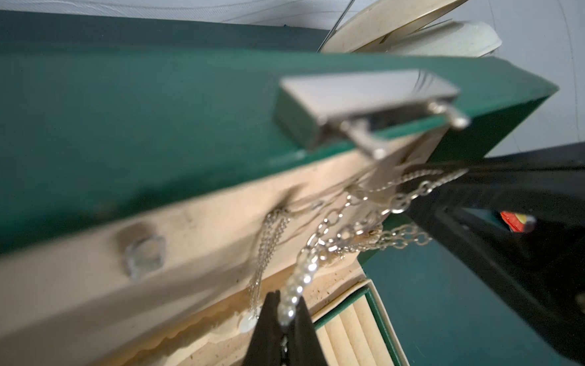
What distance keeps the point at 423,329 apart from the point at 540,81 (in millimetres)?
291

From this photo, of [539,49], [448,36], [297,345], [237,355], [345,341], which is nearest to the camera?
[297,345]

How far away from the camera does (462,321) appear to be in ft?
1.048

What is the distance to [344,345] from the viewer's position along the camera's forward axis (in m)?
0.180

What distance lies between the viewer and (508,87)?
80 millimetres

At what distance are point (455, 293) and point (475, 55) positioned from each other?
0.296m

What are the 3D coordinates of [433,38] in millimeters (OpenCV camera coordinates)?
(136, -130, 216)

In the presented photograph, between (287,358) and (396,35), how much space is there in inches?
10.40

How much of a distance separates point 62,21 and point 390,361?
1.397ft

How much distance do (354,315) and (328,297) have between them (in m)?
0.028

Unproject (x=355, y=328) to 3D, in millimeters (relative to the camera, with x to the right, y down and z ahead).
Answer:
(52, 114, 189)

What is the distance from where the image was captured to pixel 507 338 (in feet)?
1.144

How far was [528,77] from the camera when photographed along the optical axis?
0.094 metres

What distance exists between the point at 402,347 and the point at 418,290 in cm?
7.2

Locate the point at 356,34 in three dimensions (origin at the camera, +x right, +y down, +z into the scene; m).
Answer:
(0.065, -0.142, 0.227)

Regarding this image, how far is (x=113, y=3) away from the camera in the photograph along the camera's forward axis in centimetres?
23.1

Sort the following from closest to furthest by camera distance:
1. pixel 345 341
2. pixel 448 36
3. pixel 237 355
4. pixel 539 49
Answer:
pixel 237 355 → pixel 345 341 → pixel 448 36 → pixel 539 49

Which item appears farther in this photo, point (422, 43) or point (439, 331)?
point (439, 331)

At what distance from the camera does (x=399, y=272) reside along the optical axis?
0.298 metres

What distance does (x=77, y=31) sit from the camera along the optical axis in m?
0.214

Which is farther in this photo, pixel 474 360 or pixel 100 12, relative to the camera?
pixel 474 360

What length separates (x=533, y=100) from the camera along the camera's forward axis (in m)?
0.091

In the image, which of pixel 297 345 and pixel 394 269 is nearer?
pixel 297 345
